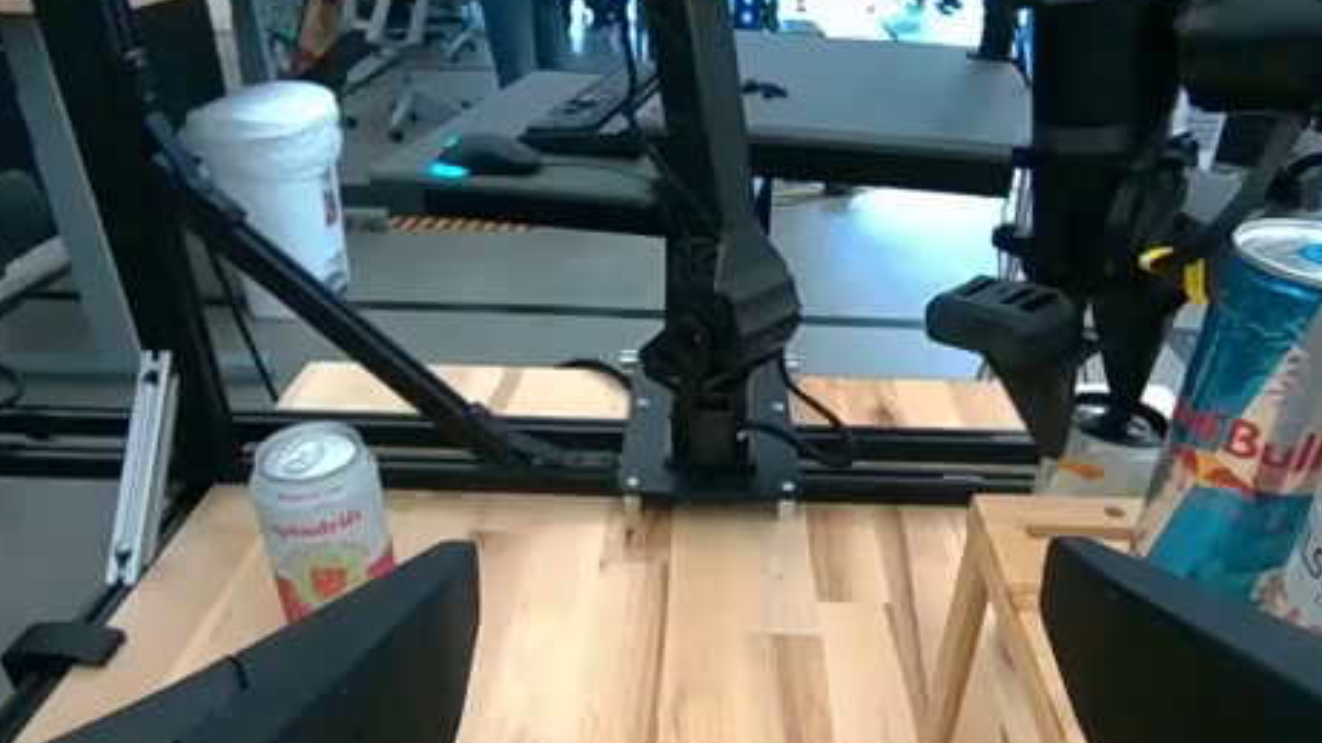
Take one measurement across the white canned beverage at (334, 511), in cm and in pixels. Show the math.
True span ≈ 6.4 cm
Edges: (261, 533), (382, 498)
Span in pixels = √((382 - 261)² + (533 - 498)²) = 126 px
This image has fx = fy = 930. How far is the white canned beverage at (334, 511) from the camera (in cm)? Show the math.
Depth = focal length × true span / span in pixels = 930 × 6.4 / 126 = 47.2 cm
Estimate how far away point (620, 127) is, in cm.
115.8
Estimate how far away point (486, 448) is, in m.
0.656
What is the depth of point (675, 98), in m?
0.537
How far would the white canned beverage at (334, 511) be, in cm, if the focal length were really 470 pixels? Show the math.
Depth = focal length × true span / span in pixels = 470 × 6.4 / 126 = 23.9 cm
